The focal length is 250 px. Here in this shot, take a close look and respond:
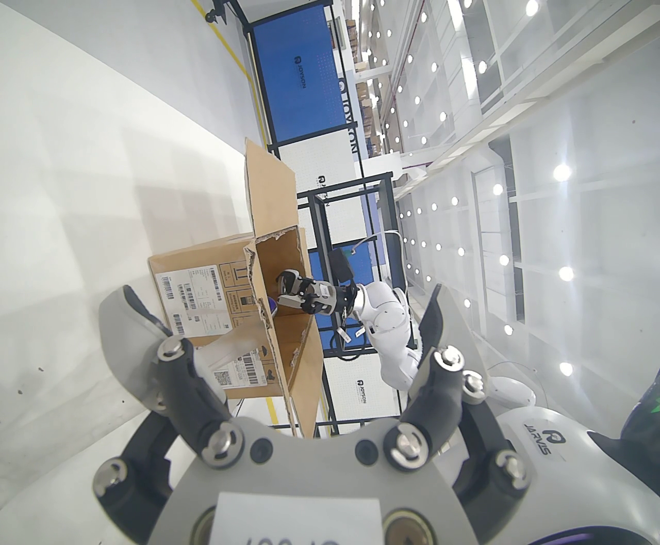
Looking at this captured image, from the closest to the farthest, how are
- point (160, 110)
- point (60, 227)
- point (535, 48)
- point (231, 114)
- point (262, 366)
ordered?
point (60, 227) < point (262, 366) < point (160, 110) < point (231, 114) < point (535, 48)

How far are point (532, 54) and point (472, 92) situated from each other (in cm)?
97.9

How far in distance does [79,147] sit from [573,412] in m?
5.64

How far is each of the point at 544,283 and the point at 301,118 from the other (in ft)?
14.18

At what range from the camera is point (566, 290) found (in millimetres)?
3334

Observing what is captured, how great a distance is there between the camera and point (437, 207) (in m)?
5.67

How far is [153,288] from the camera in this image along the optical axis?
13.48 inches

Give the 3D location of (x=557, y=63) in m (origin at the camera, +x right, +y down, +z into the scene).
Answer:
(2.829, -2.501, 2.517)

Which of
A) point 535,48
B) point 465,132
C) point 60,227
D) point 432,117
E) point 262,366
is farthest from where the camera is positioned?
point 432,117

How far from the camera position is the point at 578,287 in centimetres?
315.3

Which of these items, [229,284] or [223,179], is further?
[223,179]

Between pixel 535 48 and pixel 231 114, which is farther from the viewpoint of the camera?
pixel 535 48

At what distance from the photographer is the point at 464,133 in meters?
4.13

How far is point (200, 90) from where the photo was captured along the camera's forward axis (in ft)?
5.86

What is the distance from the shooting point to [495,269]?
14.739 ft

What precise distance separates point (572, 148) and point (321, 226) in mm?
3987

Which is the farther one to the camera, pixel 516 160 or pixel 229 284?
pixel 516 160

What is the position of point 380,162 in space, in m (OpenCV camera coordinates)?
(1.188, -2.103, 4.487)

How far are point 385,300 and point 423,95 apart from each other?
5.84 metres

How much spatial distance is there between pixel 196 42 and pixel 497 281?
5.44 m

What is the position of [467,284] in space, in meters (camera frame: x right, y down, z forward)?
(3.240, 0.162, 5.171)

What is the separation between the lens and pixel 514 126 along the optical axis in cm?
369.6

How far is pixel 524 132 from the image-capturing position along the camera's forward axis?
3566 millimetres
